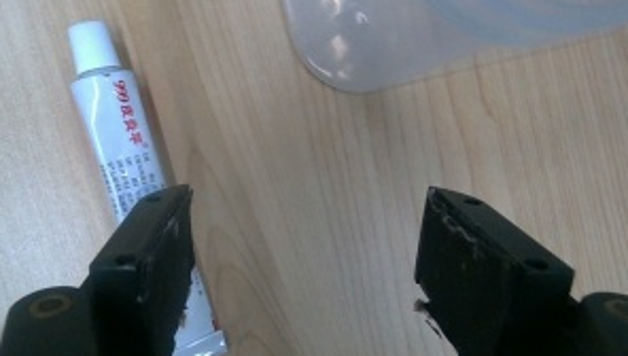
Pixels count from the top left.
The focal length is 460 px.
Which has the larger distance to the camera, the spot at column 255, row 244 or the spot at column 597, row 109?
Answer:
The spot at column 597, row 109.
Which has the larger distance to the camera, the spot at column 66, row 130 or the spot at column 431, row 87?
Answer:
The spot at column 431, row 87.
Which has the larger distance to the camera, the spot at column 419, row 340 or the spot at column 189, row 181?
Answer:
The spot at column 419, row 340.
Would you say the spot at column 510, row 215 sits under 100 mm away from the camera? (yes/no)
Answer:
No.
